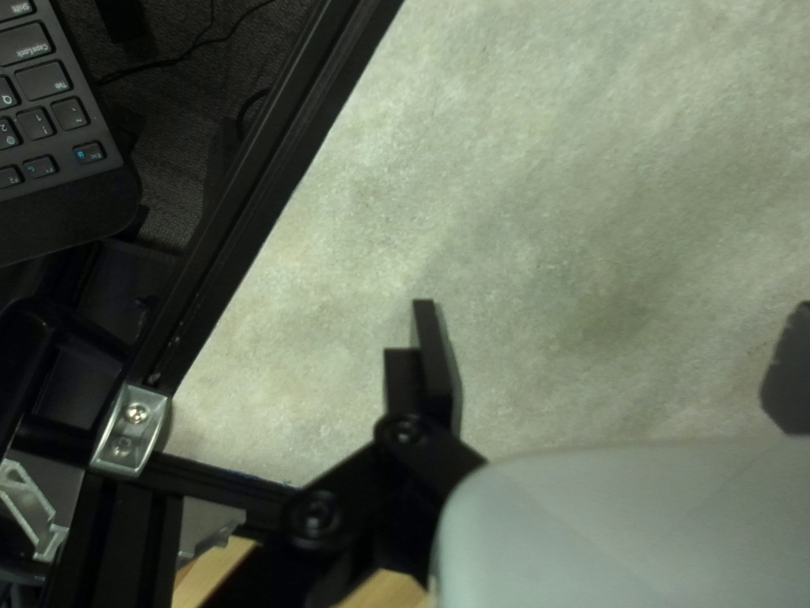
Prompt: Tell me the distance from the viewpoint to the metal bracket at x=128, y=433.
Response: Its depth is about 24 centimeters.

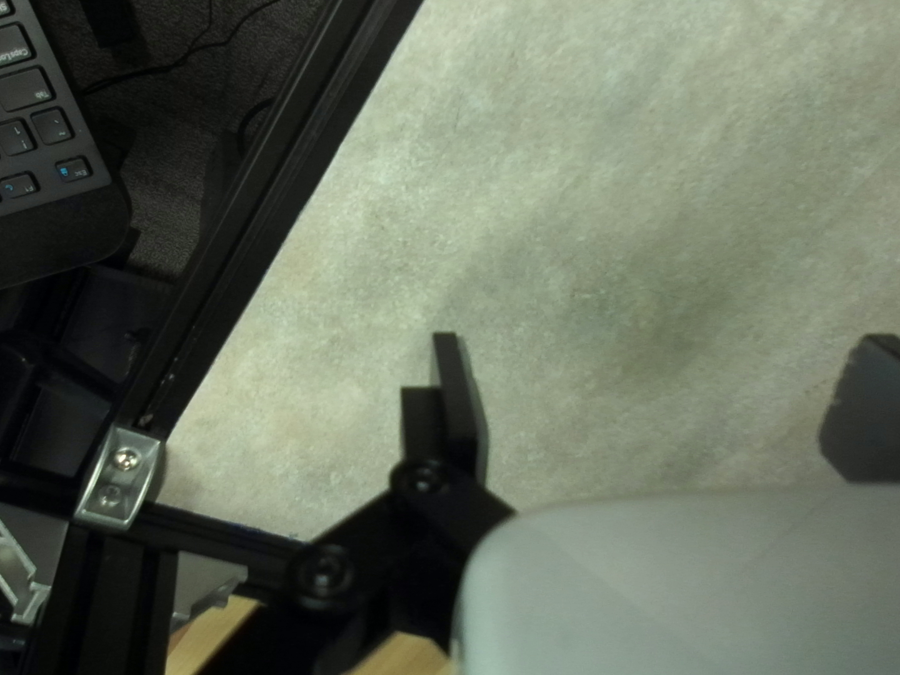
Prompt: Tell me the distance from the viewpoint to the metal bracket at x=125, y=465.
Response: Its depth is about 24 centimeters.

